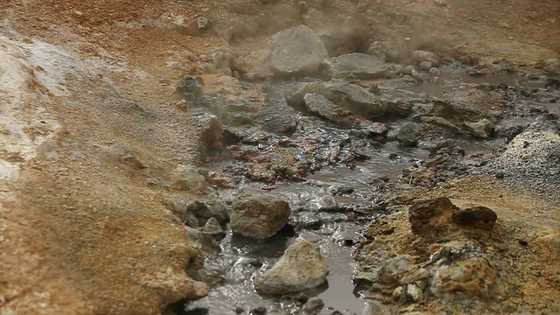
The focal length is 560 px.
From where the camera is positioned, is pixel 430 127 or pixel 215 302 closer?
pixel 215 302

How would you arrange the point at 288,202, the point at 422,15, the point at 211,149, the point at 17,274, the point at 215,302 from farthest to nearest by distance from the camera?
1. the point at 422,15
2. the point at 211,149
3. the point at 288,202
4. the point at 215,302
5. the point at 17,274

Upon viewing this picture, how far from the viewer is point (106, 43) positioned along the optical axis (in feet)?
22.4

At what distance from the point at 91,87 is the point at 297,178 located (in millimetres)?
2303

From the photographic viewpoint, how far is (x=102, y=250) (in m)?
3.52

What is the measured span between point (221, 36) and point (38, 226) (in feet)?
16.9

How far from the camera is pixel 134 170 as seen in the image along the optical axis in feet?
15.3

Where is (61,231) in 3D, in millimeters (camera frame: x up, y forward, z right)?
(-457, 3484, -1349)

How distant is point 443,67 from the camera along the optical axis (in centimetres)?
873

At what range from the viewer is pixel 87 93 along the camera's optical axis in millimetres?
5594

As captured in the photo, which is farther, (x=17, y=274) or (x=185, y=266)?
(x=185, y=266)

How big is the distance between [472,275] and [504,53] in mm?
6485

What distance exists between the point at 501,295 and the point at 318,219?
1.65 metres

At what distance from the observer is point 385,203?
5.00 meters

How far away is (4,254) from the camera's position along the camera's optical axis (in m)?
3.16

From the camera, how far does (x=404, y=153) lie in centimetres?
609

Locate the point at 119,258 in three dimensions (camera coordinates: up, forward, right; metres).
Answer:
(-0.63, 3.53, -1.01)

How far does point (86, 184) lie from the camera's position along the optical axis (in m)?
4.03

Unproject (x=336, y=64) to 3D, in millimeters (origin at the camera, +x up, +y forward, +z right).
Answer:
(1320, 7988, 800)

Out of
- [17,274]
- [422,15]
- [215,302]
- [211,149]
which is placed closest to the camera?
[17,274]

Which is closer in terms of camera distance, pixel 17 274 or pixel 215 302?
pixel 17 274

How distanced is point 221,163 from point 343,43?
13.2 ft

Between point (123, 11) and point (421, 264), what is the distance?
549 centimetres
